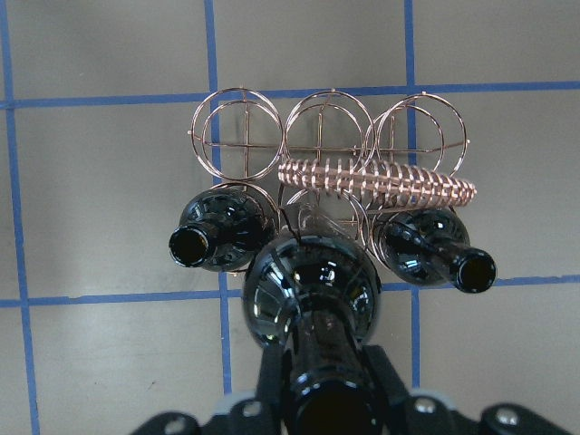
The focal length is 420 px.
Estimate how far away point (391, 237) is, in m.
0.359
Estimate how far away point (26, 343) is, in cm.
51.6
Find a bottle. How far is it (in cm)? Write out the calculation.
Position in the image: (227, 222)
Opposite edges: (220, 270), (227, 186)
Size in the image = sqrt((227 - 220)^2 + (270 - 186)^2) = 84 px
Actual size ≈ 7.1 cm
Distance = focal length * actual size / size in the image = 420 * 7.1 / 84 = 35.5 cm
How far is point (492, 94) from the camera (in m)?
0.506
